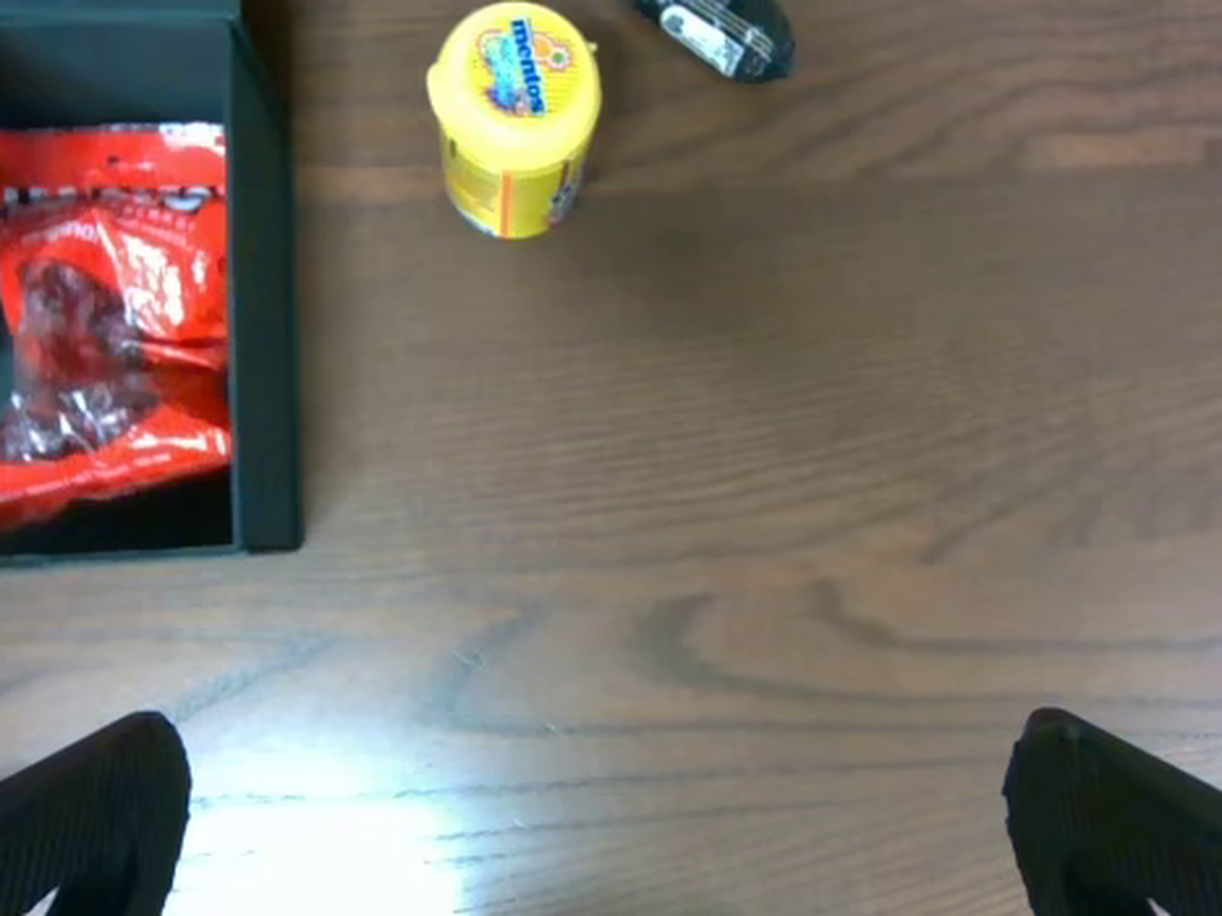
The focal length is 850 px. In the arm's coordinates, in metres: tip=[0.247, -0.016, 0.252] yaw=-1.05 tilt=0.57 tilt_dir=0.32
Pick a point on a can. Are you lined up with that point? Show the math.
Can: at (514, 74)
Where the gripper would land: (515, 629)
Error right in the picture ≈ -0.006 m
Error up in the picture ≈ 0.186 m
Picture right, in the arm's axes = (cos(yaw), sin(yaw)) = (cos(-1.05), sin(-1.05)) = (0.498, -0.867)
Picture up, in the arm's axes = (-sin(yaw), cos(yaw)) = (0.867, 0.498)
Move = error right × picture right + error up × picture up = -0.006 × (0.498, -0.867) + 0.186 × (0.867, 0.498) = (0.158, 0.098) m
Target = tip + move = (0.247, -0.016) + (0.158, 0.098) = (0.405, 0.082) m
Length of the move = √(0.158² + 0.098²) = 0.186 m
Lined up (within 0.02 m)? 0.186 ≥ 0.02, so no
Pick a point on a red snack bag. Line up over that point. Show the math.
Red snack bag: at (103, 197)
Where the gripper would land: (515, 629)
Error right in the picture ≈ -0.155 m
Error up in the picture ≈ 0.159 m
Picture right, in the arm's axes = (cos(yaw), sin(yaw)) = (cos(-1.05), sin(-1.05)) = (0.498, -0.867)
Picture up, in the arm's axes = (-sin(yaw), cos(yaw)) = (0.867, 0.498)
Move = error right × picture right + error up × picture up = -0.155 × (0.498, -0.867) + 0.159 × (0.867, 0.498) = (0.061, 0.214) m
Target = tip + move = (0.247, -0.016) + (0.061, 0.214) = (0.308, 0.198) m
Length of the move = √(0.061² + 0.214²) = 0.223 m
Lined up already (within 0.02 m)? 0.223 ≥ 0.02, so no
